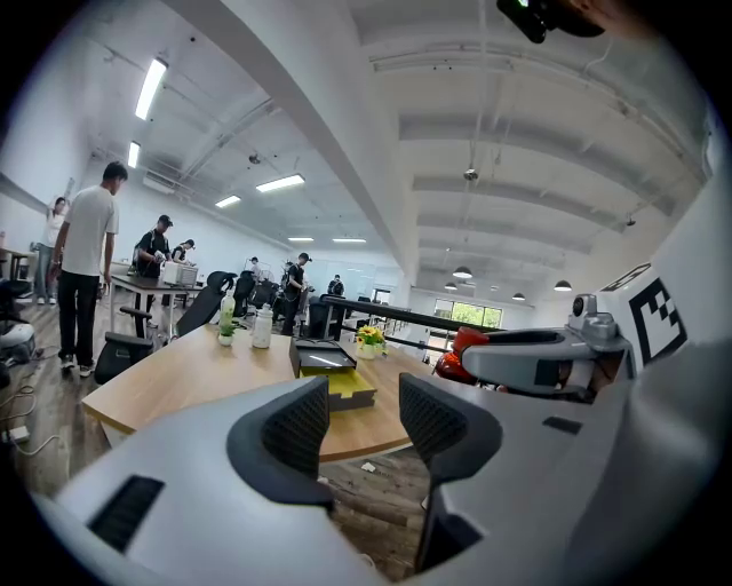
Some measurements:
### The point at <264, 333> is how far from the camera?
Depth: 674 millimeters.

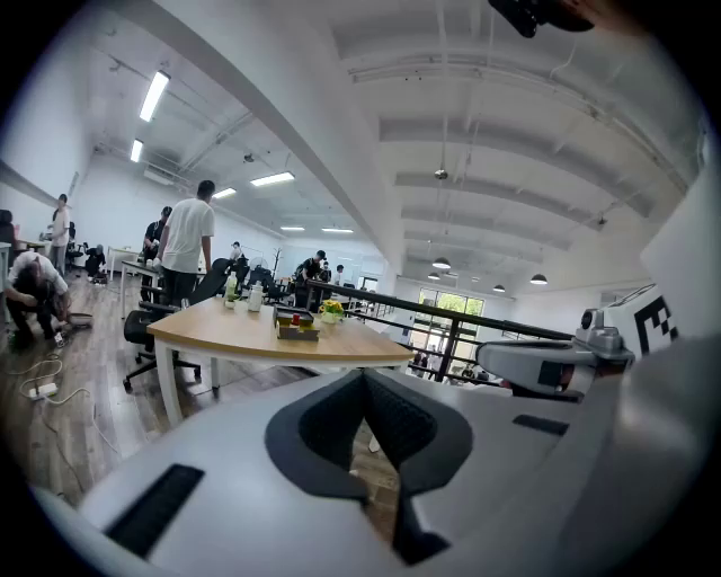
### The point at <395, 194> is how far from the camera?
Depth: 3971 millimeters.

